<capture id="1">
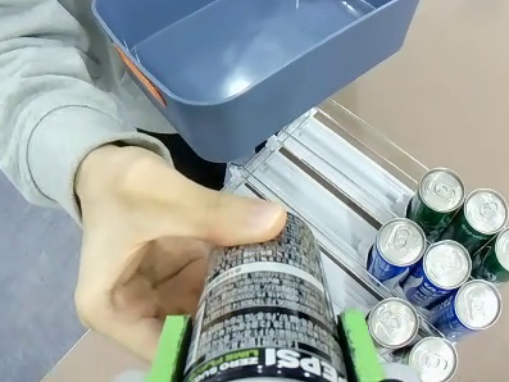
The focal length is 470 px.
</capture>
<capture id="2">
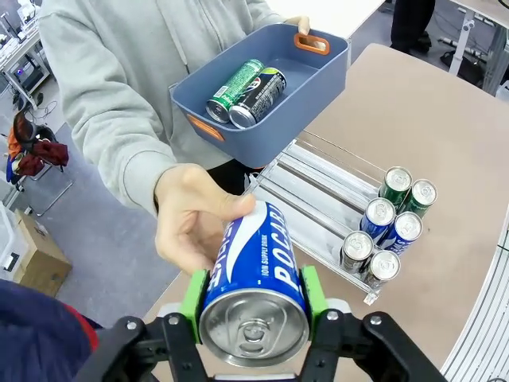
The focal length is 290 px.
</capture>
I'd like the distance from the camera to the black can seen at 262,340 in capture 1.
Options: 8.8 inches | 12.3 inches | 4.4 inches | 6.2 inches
4.4 inches
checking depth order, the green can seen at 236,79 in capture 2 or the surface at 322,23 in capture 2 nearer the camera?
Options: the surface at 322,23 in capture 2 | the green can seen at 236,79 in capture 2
the green can seen at 236,79 in capture 2
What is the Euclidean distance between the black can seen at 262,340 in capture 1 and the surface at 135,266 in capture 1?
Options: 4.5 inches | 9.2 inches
4.5 inches
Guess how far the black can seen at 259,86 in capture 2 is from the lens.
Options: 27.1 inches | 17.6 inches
17.6 inches
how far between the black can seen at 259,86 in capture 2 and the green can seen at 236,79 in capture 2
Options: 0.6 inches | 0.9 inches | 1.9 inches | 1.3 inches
1.9 inches
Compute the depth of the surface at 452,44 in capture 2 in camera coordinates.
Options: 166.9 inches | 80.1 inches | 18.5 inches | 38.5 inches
80.1 inches
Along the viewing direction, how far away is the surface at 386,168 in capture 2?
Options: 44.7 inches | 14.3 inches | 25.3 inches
25.3 inches
